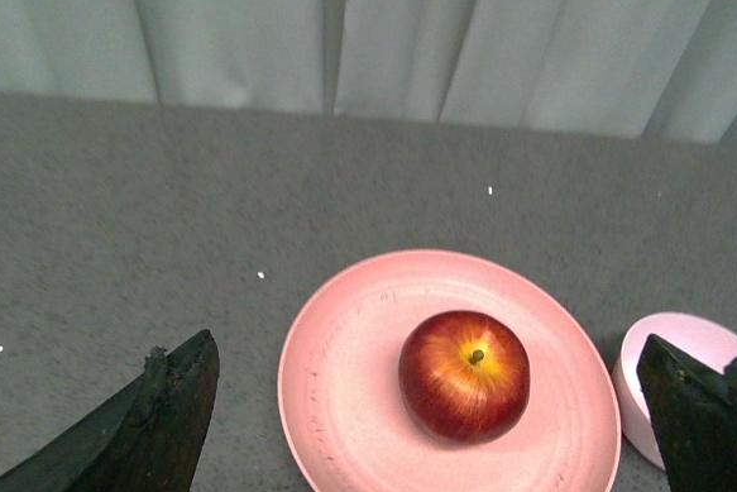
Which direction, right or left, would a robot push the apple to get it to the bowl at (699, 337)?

Right

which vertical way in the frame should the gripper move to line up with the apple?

Down

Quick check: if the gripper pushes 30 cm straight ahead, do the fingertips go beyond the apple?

Yes

